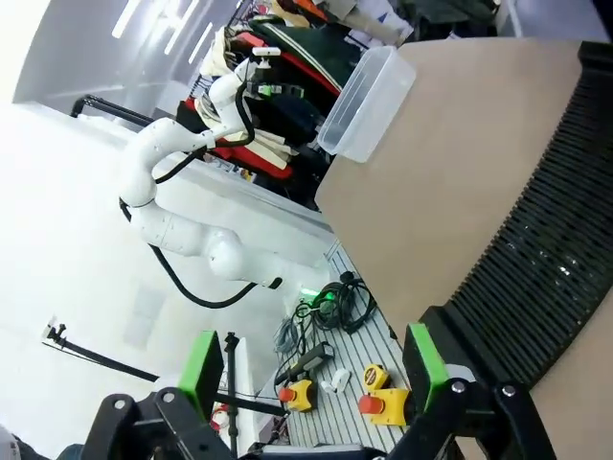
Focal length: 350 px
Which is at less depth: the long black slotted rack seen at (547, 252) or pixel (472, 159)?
long black slotted rack seen at (547, 252)

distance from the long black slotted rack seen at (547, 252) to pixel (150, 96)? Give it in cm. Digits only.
588.5

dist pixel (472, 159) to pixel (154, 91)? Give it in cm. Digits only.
577.9

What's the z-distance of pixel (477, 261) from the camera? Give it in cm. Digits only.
45.6

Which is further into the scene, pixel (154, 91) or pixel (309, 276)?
pixel (154, 91)

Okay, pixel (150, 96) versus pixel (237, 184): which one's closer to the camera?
pixel (237, 184)

